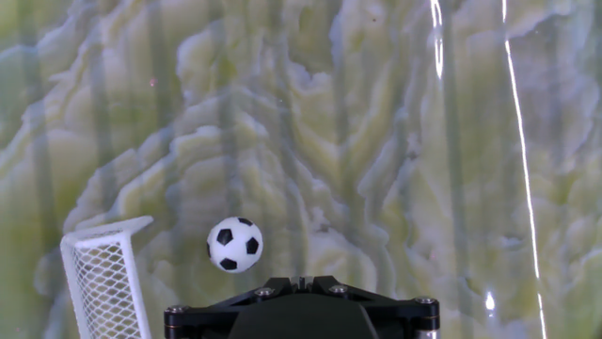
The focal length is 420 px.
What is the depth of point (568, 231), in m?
0.317
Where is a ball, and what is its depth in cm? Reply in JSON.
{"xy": [235, 239], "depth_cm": 26.0}
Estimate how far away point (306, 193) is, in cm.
29.7
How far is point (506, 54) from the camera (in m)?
0.309
